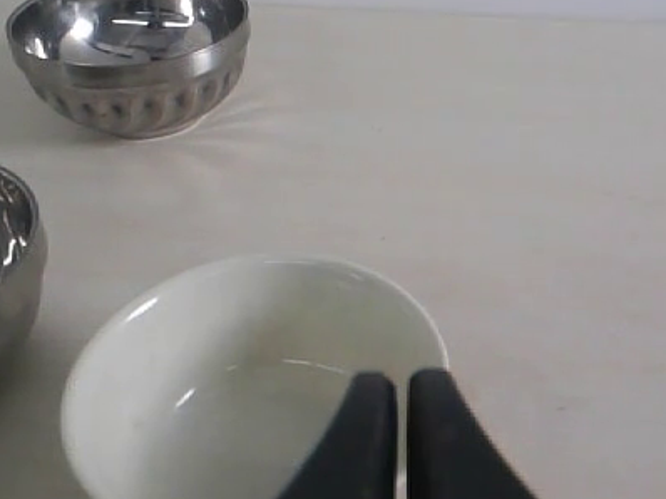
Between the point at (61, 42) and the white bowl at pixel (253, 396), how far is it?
0.294 m
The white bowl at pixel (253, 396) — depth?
0.351 m
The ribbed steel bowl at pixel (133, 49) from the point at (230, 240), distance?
0.180 m
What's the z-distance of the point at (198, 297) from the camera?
0.330 m
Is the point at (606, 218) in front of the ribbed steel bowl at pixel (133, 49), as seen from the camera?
Yes
